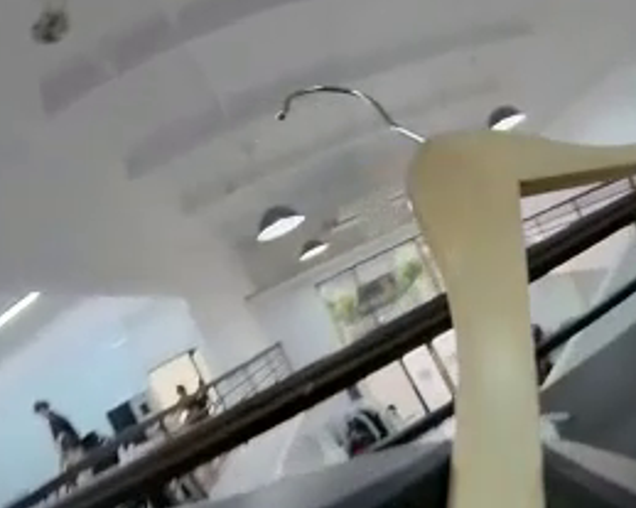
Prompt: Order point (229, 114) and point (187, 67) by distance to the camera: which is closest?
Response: point (187, 67)

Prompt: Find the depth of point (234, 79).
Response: 12.7 ft

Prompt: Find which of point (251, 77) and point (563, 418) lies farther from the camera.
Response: point (251, 77)

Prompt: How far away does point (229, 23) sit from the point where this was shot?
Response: 10.5 ft

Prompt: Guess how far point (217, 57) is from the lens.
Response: 11.6 ft

